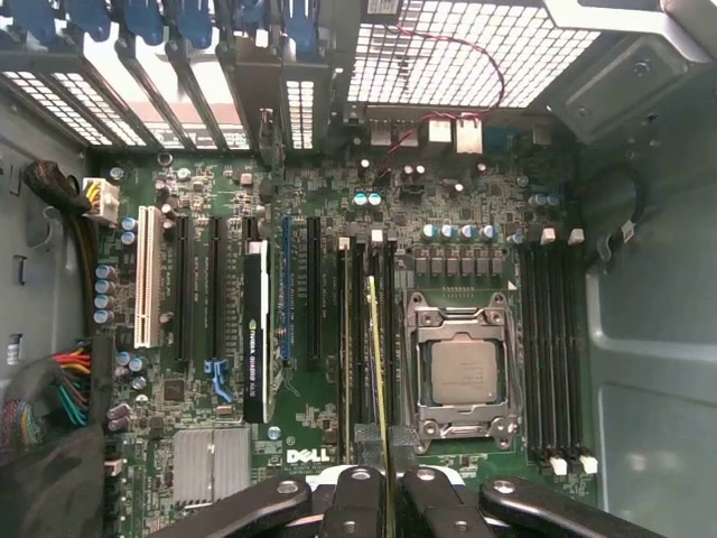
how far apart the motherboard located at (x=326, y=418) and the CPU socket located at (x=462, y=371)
~92 millimeters
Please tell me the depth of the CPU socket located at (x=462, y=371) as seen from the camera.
~286 millimeters
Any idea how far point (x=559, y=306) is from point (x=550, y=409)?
~69 millimeters
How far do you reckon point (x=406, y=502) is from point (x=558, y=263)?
~243 millimeters
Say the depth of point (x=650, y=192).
~251 millimeters
